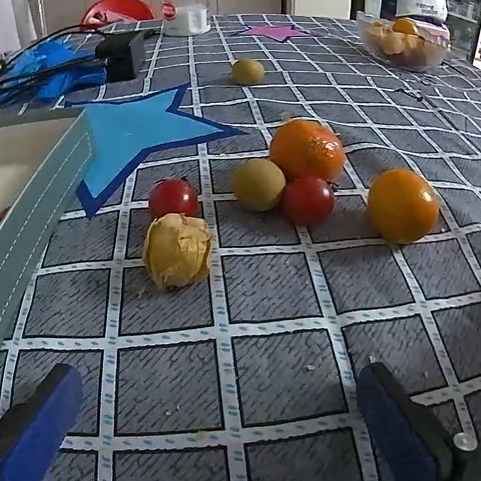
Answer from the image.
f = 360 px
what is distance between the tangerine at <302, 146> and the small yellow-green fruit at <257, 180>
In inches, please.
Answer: 1.2 inches
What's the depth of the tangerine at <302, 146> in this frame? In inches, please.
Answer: 6.4 inches
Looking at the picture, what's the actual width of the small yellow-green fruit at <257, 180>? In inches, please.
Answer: 1.0 inches
